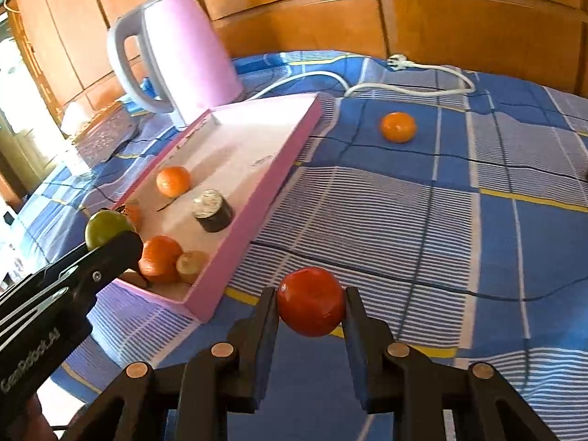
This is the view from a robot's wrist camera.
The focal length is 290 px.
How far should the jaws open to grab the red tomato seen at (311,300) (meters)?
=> About 0.027m, judging by the image.
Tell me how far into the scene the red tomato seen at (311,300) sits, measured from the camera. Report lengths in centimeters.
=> Depth: 10.7cm.
